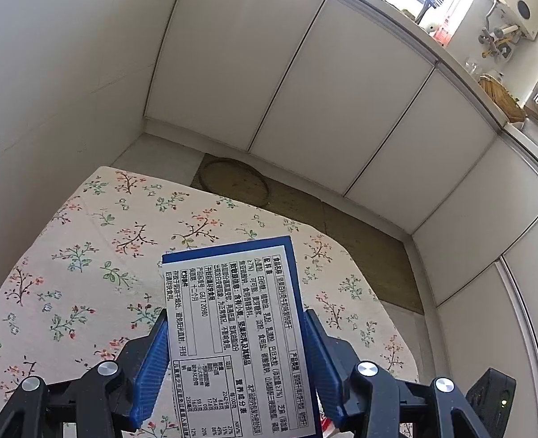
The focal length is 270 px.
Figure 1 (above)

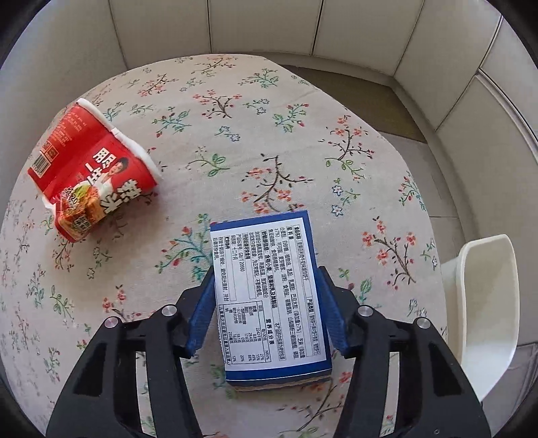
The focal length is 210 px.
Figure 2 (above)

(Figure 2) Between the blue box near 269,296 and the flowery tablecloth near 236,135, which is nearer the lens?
blue box
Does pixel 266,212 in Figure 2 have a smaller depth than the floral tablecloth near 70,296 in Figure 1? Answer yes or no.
yes
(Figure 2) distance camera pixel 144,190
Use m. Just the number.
0.119
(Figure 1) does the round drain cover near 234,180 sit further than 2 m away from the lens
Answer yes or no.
no
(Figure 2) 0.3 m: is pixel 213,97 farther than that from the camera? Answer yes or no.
no
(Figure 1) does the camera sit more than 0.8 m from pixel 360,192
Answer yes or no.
yes
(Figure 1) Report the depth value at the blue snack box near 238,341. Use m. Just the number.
0.095
